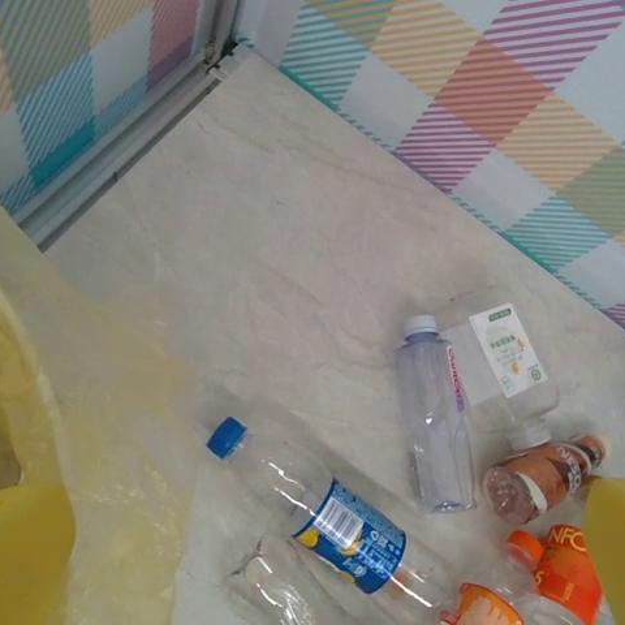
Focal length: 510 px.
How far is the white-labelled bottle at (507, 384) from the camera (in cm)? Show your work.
Actual size ~ 16.0 cm
Endpoints: (474, 292), (530, 446)
Size in pixels = sqrt((530 - 474)**2 + (446 - 292)**2) = 164 px
Depth = focal length * actual size / size in pixels = 510 * 16.0 / 164 = 49.8 cm
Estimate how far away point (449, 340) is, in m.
0.510
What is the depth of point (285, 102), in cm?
58.9
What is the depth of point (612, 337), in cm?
64.6
